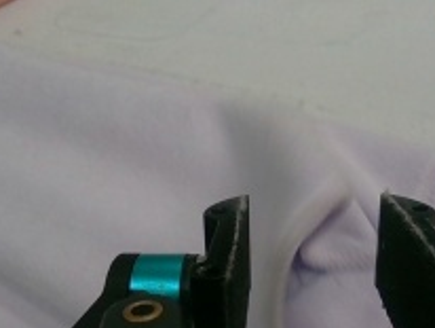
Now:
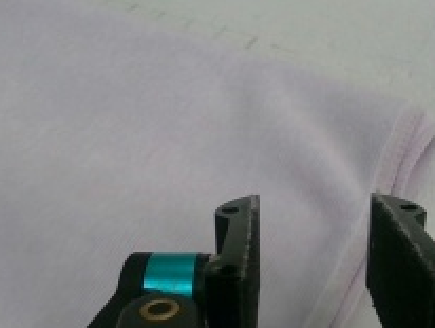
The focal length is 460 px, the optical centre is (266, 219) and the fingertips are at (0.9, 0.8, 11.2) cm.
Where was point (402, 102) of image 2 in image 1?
[434, 149]
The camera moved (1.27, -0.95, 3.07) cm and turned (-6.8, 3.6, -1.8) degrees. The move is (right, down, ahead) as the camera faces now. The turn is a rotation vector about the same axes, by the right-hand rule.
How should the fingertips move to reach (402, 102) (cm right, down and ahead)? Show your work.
Same point in image 1: (434, 149)
Lens distortion: small
Without the rotation = (434, 149) rotated by (6.8, -3.6, 1.8) degrees = (409, 99)
Disparity in x = 409 − 402 = 7 px, too small to triangulate
Estimated depth ≈ 19.3 cm
Right of the camera = (x − centre x) × depth / focal length = (402 − 266) × 19.3 / 460 = 5.7 cm
Down from the camera = (y − centre y) × depth / focal length = (102 − 219) × 19.3 / 460 = -4.9 cm
Offset = (right, down, depth) − fingertips = (5.7, -4.9, 19.3) − (0.9, 0.8, 11.2) = (4.8, -5.7, 8.1) cm
Would closing now pinch that exact spot? no
